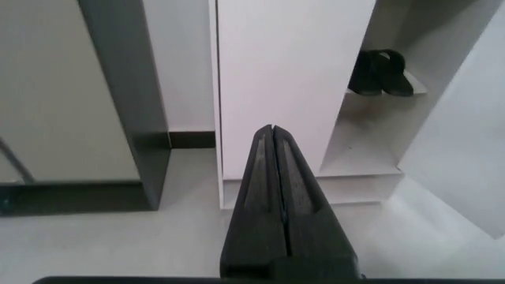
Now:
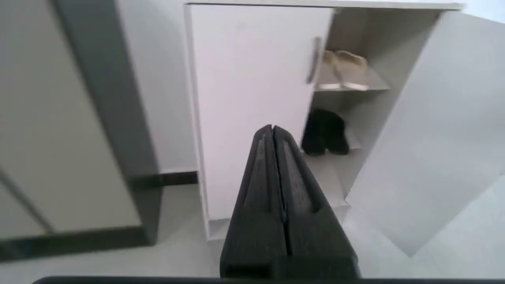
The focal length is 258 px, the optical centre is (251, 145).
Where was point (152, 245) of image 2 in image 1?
[155, 211]
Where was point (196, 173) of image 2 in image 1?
[213, 134]
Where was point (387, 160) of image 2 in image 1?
[471, 101]
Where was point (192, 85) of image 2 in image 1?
out of view
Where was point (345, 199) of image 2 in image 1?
[397, 166]
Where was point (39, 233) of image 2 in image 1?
[15, 180]
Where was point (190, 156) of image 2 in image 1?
[205, 111]
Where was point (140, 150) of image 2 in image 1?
[143, 86]
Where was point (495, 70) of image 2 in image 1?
out of view
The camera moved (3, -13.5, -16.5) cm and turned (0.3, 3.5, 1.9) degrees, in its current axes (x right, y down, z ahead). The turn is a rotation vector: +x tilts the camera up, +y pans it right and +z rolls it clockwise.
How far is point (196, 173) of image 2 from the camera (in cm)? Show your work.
Match in image 1: (213, 134)
Lens distortion: small
Corrected for the turn = (213, 134) rotated by (-0.3, -3.5, -1.9) degrees = (196, 137)
Shift in y = 137 - 173 = -36 px
Pixels from centre = 137 - 145 = -8 px
Depth = (focal length * move down - pixels from centre * move ahead) / shift = (258 * (-13.5) - (-8) * (-16.5)) / (-36) = (-3483 - 132) / (-36) = -3615 / (-36) = 100.4 cm
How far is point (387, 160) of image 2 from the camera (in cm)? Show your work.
Match in image 1: (471, 101)
Lens distortion: small
Corrected for the turn = (471, 101) rotated by (-0.3, -3.5, -1.9) degrees = (443, 98)
Shift in y = 98 - 160 = -62 px
Pixels from centre = 98 - 145 = -47 px
Depth = (focal length * move down - pixels from centre * move ahead) / shift = (258 * (-13.5) - (-47) * (-16.5)) / (-62) = (-3483 - 775.5) / (-62) = -4258.5 / (-62) = 68.7 cm
